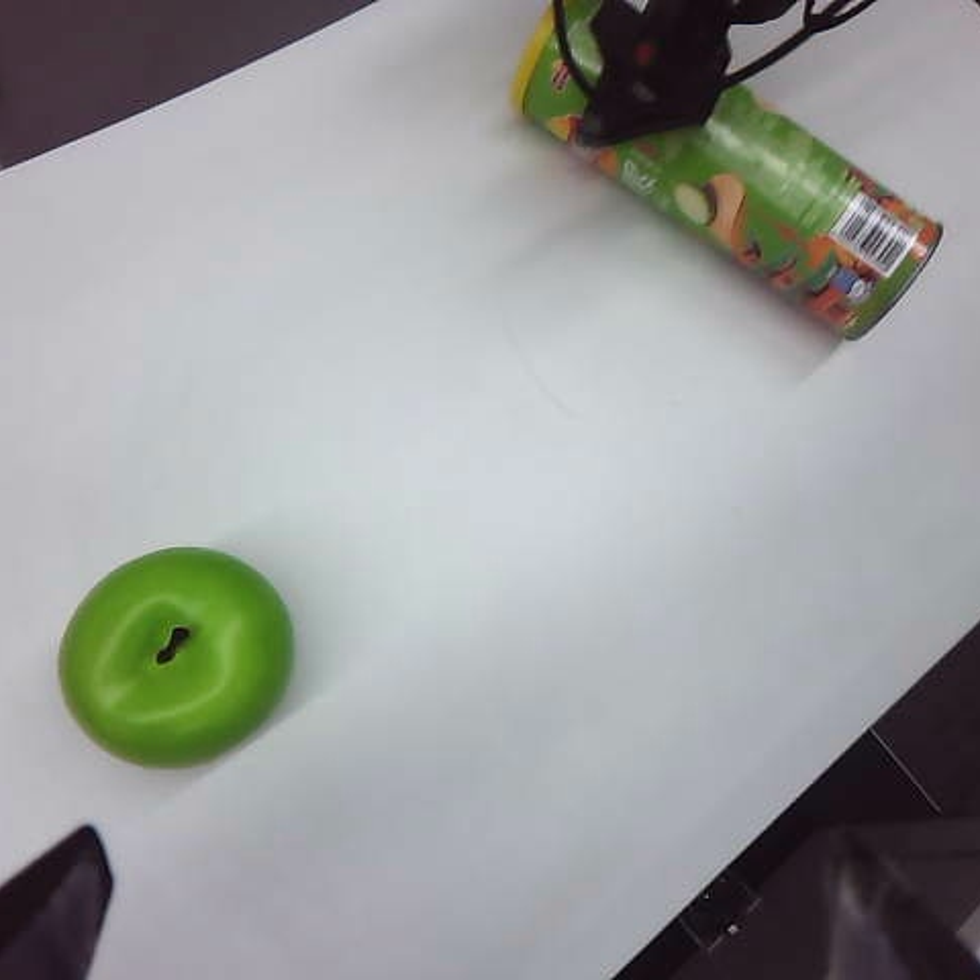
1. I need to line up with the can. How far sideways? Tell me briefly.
Probably 3.7 inches to the right.
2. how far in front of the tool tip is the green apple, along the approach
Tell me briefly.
7.6 inches.
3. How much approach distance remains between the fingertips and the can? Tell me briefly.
About 14.7 inches along the axis.
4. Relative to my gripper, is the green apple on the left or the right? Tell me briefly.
Left.
